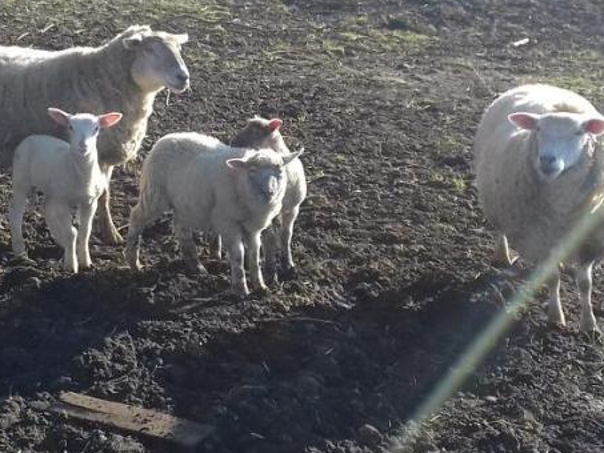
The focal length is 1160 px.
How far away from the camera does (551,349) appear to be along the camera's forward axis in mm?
5818

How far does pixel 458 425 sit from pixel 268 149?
7.63ft

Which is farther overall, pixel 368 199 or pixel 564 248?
pixel 368 199

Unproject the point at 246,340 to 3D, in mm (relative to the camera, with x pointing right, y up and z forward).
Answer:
(-274, -549, 5686)

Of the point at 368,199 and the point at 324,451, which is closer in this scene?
the point at 324,451

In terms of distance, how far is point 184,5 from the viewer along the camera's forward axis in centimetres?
1376

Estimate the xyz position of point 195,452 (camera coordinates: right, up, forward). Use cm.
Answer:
(-43, -90, 472)

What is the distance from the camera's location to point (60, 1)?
13121 mm

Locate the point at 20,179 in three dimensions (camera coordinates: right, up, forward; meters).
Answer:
(-1.61, 0.27, 6.59)

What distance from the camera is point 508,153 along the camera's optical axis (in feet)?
21.5

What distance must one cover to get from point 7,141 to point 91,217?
1.08m

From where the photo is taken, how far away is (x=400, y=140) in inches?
355

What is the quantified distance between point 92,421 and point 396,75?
7128 millimetres

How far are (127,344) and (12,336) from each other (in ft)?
1.88

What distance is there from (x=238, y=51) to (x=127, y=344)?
675cm

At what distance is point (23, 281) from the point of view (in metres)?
6.25

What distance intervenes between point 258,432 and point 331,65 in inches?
281

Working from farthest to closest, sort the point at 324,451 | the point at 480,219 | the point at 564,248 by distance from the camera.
the point at 480,219 > the point at 564,248 > the point at 324,451

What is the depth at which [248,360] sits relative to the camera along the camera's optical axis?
5.50m

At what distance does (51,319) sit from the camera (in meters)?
5.84

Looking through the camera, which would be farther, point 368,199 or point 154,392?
point 368,199

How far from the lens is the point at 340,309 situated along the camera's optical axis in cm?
611

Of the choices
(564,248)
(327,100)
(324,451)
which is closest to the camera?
(324,451)
